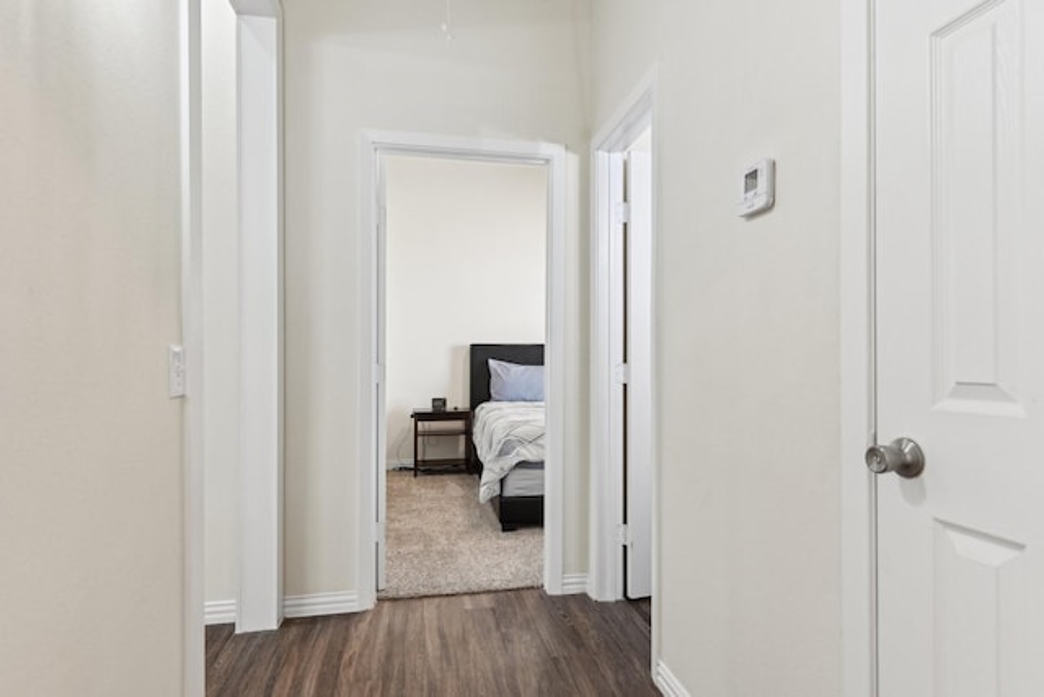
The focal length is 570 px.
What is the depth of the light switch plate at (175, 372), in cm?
136.0
